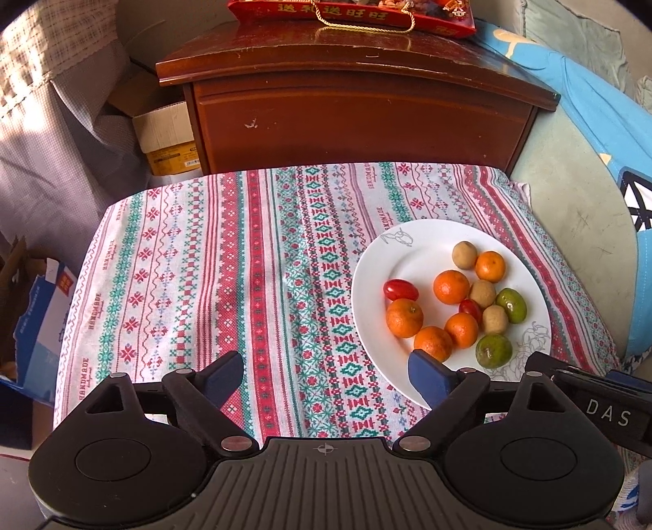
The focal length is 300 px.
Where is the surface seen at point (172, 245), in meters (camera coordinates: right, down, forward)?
(-0.163, -0.039, 0.291)

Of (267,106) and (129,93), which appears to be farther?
(129,93)

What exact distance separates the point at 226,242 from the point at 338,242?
11.2cm

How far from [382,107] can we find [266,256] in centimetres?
21.2

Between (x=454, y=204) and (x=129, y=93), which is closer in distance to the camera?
(x=454, y=204)

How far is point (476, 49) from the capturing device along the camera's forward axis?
1.102ft

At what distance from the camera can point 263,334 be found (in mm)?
243

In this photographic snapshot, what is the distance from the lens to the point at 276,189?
1.097ft

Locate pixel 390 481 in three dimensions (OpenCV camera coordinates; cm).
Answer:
(1.2, 3.9, 4.9)

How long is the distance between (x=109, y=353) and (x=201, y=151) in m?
0.257

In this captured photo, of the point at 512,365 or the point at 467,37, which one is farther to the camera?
the point at 467,37

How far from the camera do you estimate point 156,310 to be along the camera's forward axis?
24.8cm

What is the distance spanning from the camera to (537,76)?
0.287 metres

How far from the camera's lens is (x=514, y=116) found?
0.308 m

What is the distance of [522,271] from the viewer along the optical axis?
0.278 metres

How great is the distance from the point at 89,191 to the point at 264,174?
313mm

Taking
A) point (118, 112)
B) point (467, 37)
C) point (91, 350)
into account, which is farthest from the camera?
point (467, 37)

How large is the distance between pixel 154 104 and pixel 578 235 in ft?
2.378

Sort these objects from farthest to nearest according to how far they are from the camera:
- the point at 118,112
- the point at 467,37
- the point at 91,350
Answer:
the point at 467,37 → the point at 118,112 → the point at 91,350

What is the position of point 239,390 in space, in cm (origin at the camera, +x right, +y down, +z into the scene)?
(-6.8, 8.3, 21.7)

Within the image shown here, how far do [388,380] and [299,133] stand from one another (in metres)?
0.280

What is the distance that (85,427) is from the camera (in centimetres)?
5.2

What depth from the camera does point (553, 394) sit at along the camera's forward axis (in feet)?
0.235
